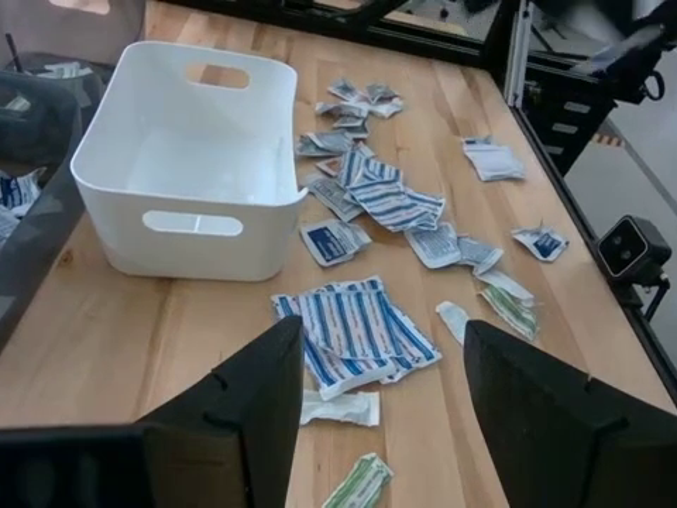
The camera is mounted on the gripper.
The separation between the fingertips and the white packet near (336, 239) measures 27.1cm.
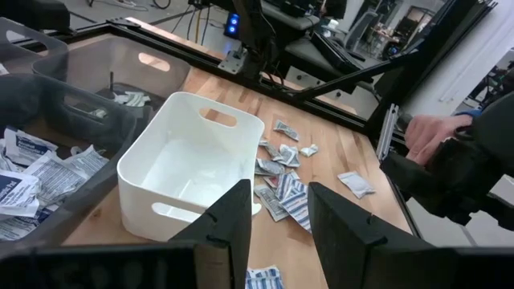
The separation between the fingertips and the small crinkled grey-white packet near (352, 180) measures 42.7cm.
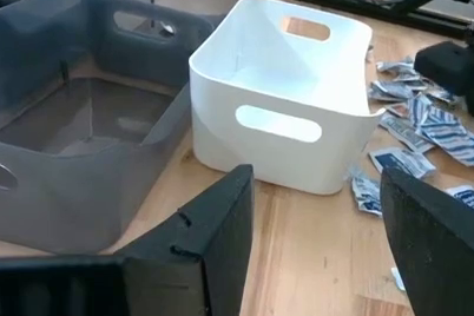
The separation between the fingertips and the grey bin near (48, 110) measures 32.6cm.
